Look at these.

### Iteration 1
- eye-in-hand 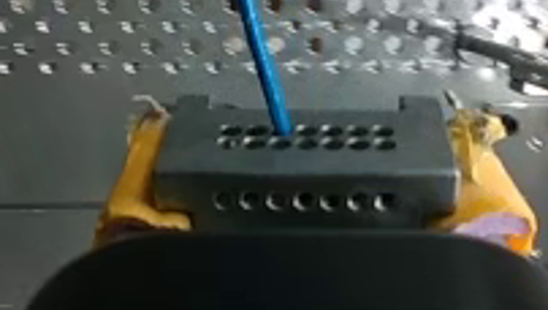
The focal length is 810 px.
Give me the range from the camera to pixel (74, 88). 42.5 centimeters
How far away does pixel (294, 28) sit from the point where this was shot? 42.0 centimeters

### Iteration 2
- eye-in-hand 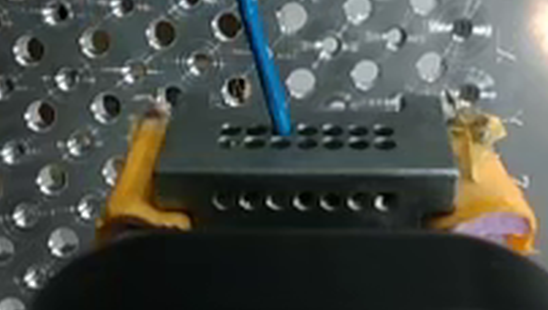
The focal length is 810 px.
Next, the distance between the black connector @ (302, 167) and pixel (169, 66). 15.8 centimeters
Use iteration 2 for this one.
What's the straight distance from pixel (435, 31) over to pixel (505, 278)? 18.3 centimeters
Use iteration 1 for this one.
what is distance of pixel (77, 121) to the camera 42.9 centimeters
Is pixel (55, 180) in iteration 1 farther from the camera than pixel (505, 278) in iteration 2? yep
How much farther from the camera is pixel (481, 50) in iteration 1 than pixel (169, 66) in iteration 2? 15.9 centimeters
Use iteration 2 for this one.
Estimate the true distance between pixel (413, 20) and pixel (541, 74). 4.5 centimeters
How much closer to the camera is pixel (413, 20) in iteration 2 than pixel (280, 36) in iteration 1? 16.3 centimeters
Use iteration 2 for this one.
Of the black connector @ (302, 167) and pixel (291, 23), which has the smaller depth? the black connector @ (302, 167)
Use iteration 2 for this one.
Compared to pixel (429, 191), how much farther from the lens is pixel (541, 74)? 14.5 centimeters
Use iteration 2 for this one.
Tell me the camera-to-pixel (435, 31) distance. 25.7 centimeters
